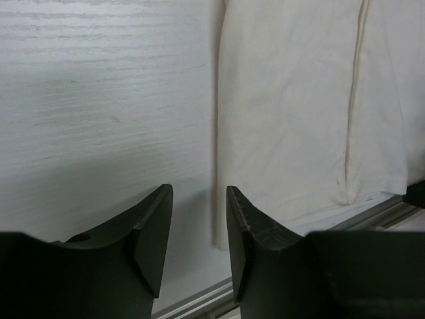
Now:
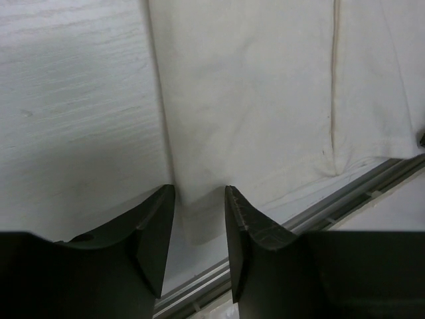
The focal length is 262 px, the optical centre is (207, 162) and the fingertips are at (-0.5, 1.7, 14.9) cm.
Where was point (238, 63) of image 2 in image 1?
[279, 99]
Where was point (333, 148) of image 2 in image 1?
[346, 180]
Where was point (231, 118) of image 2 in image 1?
[268, 142]
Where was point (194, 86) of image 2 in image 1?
[244, 113]
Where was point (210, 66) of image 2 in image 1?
[259, 99]
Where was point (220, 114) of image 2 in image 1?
[261, 138]
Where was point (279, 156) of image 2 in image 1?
[301, 180]
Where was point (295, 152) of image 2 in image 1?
[314, 179]
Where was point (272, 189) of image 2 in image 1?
[293, 209]
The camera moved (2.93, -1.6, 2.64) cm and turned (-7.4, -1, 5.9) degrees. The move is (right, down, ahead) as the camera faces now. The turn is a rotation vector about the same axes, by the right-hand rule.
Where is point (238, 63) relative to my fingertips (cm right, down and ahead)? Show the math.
Same point in image 1: (279, 99)
Lens distortion: small
Corrected for the turn = (279, 99) rotated by (7.4, 1, -5.9) degrees = (278, 54)
Shift in x = 278 - 238 = 40 px
Pixels from centre = 278 - 207 = 71 px
Depth = (focal length * move right - pixels from centre * move ahead) / shift = (262 * 2.93 - 71 * 2.64) / 40 = (767.66 - 187.44) / 40 = 580.22 / 40 = 14.5 cm
Right of the camera = (x - centre x) * depth / focal length = (238 - 207) * 14.5 / 262 = 1.7 cm
Down from the camera = (y - centre y) * depth / focal length = (63 - 162) * 14.5 / 262 = -5.5 cm
From the fingertips = (right, down, depth) - fingertips = (1.7, -5.5, 14.5) - (-0.5, 1.7, 14.9) = (2.2, -7.2, -0.4) cm
If I closed now, would that point be between the fingertips? no
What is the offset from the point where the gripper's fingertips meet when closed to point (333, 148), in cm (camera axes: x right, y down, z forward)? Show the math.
Same point in image 1: (346, 180)
Lens distortion: small
Corrected for the turn = (346, 180) rotated by (7.4, 1, -5.9) degrees = (352, 131)
Shift in x = 352 - 333 = 19 px
Pixels from centre = 352 - 207 = 145 px
Depth = (focal length * move right - pixels from centre * move ahead) / shift = (262 * 2.93 - 145 * 2.64) / 19 = (767.66 - 382.8) / 19 = 384.86 / 19 = 20.3 cm
Right of the camera = (x - centre x) * depth / focal length = (333 - 207) * 20.3 / 262 = 9.8 cm
Down from the camera = (y - centre y) * depth / focal length = (148 - 162) * 20.3 / 262 = -1.1 cm
From the fingertips = (right, down, depth) - fingertips = (9.8, -1.1, 20.3) - (-0.5, 1.7, 14.9) = (10.3, -2.8, 5.4) cm
If I closed now, would that point be between the fingertips? no
